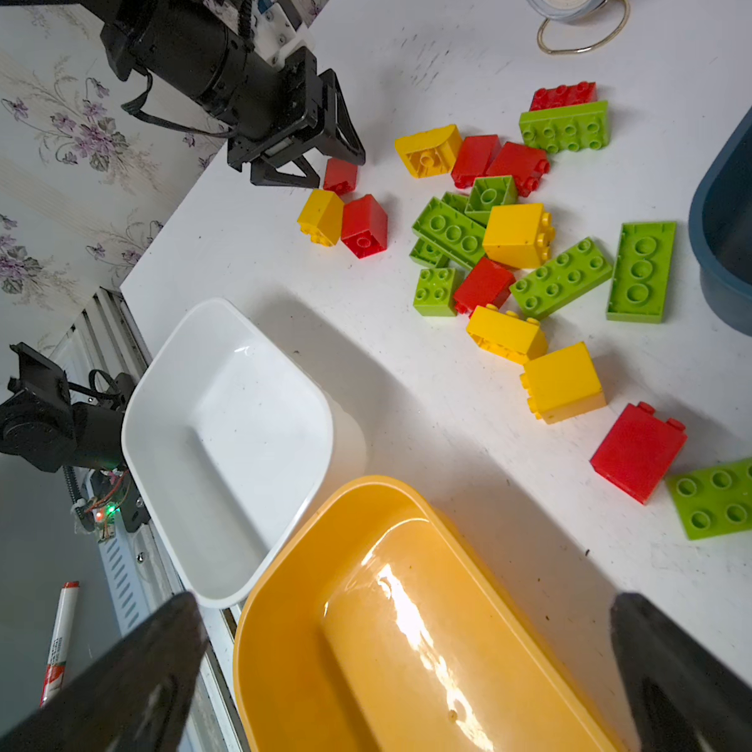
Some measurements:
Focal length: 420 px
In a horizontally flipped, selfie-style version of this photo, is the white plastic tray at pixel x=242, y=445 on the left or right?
Right
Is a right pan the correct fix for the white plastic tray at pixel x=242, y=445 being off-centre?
No
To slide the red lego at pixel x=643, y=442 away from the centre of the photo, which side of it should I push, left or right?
Left
